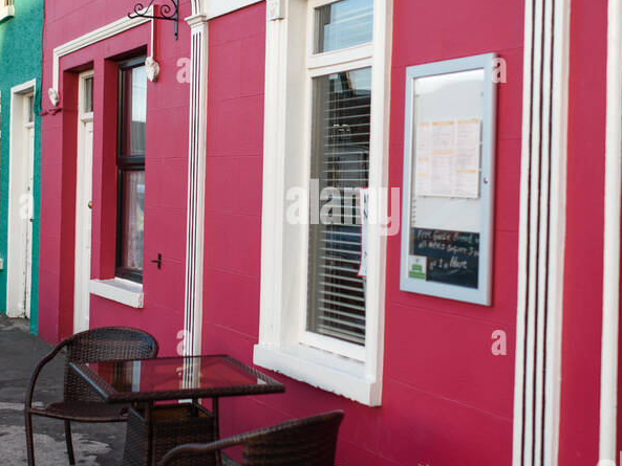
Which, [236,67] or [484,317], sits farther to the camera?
[236,67]

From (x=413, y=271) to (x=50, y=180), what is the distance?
6738mm

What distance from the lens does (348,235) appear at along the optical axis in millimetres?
5239

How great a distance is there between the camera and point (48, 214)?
10.3 metres

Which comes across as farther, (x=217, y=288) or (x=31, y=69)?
(x=31, y=69)

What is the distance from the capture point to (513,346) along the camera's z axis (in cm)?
376

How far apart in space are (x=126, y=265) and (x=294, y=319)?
354 cm

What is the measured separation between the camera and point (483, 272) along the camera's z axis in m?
3.89

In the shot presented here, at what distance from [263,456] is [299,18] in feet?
9.22

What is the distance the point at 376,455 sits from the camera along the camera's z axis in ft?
15.2

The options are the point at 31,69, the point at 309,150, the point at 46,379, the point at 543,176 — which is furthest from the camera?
the point at 31,69

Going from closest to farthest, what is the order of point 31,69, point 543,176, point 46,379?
point 543,176
point 46,379
point 31,69

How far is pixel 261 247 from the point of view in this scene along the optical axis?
18.7ft

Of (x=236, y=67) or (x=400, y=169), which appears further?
(x=236, y=67)

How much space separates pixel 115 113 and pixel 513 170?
5.54 meters

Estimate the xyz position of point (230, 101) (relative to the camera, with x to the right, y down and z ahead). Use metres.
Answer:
(-0.52, -0.85, 6.15)

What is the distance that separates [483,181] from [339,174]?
5.00ft

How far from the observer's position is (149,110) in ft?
24.9

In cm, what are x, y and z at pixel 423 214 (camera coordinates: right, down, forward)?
(51, -8, 427)

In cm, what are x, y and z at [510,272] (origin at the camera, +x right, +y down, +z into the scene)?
(80, 16, 379)

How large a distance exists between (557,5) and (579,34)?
0.46 ft

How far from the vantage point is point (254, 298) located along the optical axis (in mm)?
5788

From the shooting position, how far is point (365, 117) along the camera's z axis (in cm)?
504
